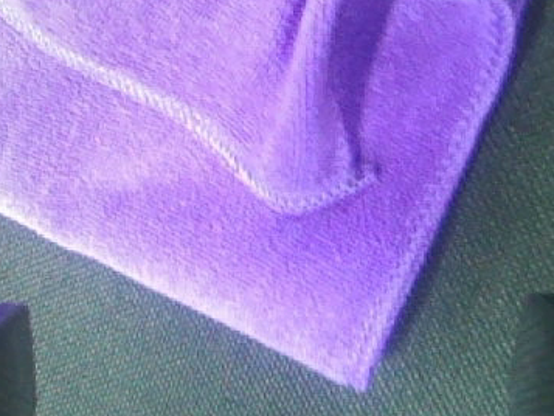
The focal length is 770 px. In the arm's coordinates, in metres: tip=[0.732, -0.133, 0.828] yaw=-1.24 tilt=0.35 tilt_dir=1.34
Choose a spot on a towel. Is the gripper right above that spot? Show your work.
Towel: at (197, 42)
Spot straight below the gripper: (359, 218)
Error right in the image ≈ -0.044 m
Error up in the image ≈ 0.045 m
Image right, in the arm's axes = (cos(yaw), sin(yaw)) = (cos(-1.24), sin(-1.24)) = (0.325, -0.946)
Image up, in the arm's axes = (-sin(yaw), cos(yaw)) = (0.946, 0.325)
Move = error right · image right + error up · image up = -0.044 · (0.325, -0.946) + 0.045 · (0.946, 0.325) = (0.028, 0.056) m
Target = tip + move = (0.732, -0.133) + (0.028, 0.056) = (0.760, -0.077) m
Length of the move = √(0.028² + 0.056²) = 0.063 m
Lined up (within 0.02 m)? 0.063 ≥ 0.02, so no
